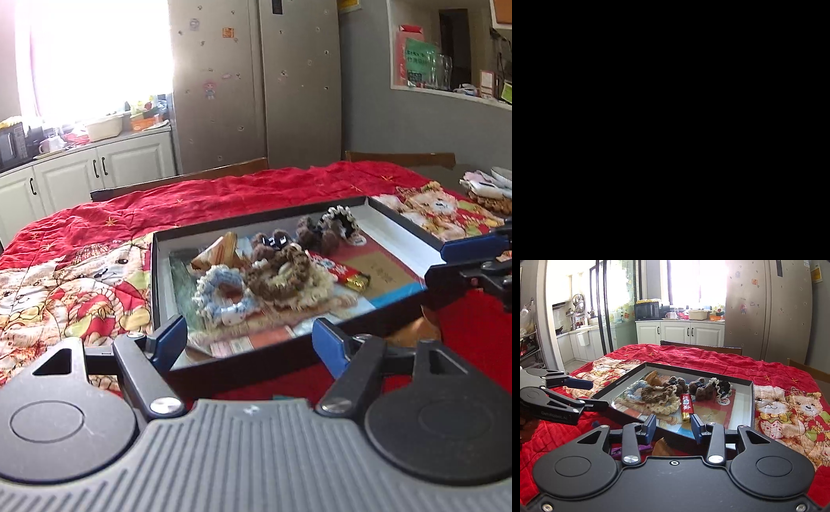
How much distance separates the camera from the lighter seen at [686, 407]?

28.8 cm.

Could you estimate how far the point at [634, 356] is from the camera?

60.9 cm.

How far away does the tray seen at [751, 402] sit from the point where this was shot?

26.8 cm.

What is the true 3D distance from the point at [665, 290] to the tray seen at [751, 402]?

238.1 cm.

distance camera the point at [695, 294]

196.1 cm.

